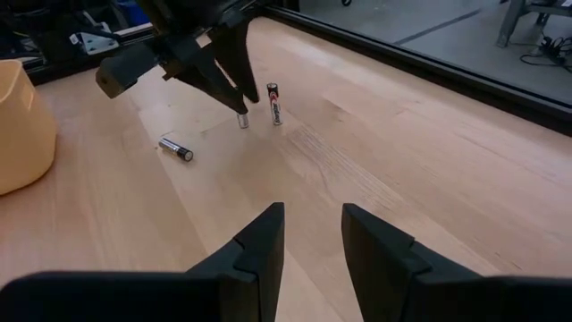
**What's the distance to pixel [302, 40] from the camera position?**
Pixel [302, 40] sits about 47.0 cm away.

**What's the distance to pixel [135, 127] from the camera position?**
Pixel [135, 127] sits about 33.1 cm away.

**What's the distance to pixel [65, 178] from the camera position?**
Pixel [65, 178] sits about 27.7 cm away.

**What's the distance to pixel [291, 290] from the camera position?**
Pixel [291, 290] sits about 17.4 cm away.

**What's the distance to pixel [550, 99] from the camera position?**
Pixel [550, 99] sits about 25.5 cm away.

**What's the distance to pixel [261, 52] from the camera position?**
Pixel [261, 52] sits about 45.4 cm away.

